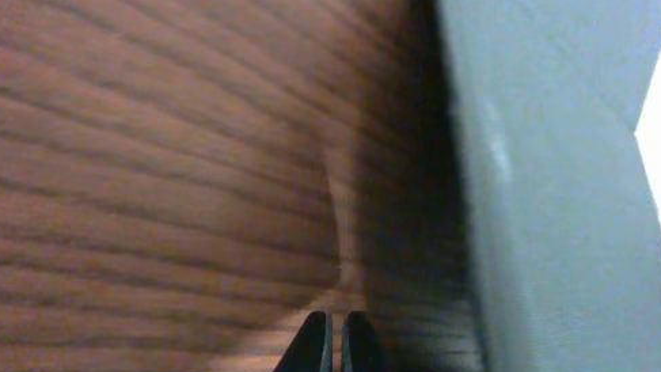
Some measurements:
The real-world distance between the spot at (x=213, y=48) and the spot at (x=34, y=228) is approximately 40 millimeters.
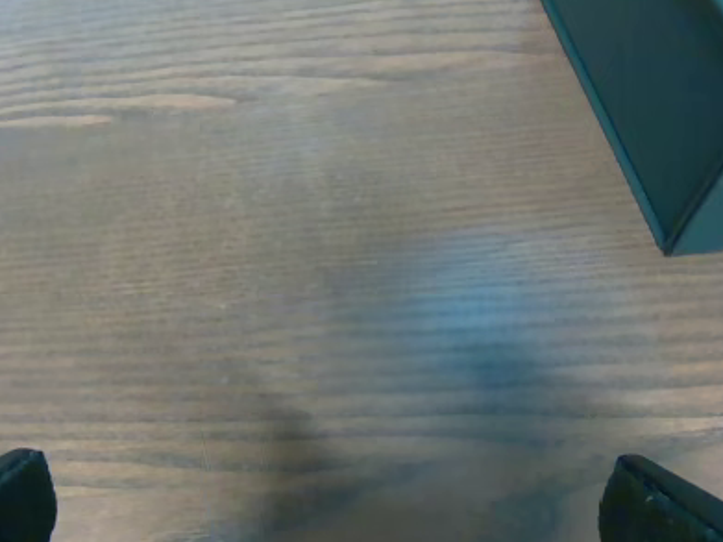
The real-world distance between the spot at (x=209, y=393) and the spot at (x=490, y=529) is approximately 101 millimeters.
